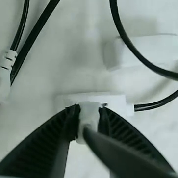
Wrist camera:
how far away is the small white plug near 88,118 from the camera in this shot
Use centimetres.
12.3 cm

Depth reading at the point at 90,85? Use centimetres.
16.9 cm

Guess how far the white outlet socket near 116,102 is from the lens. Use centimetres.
17.2 cm

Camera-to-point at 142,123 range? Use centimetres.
17.6 cm

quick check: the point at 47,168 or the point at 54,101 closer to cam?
The point at 47,168

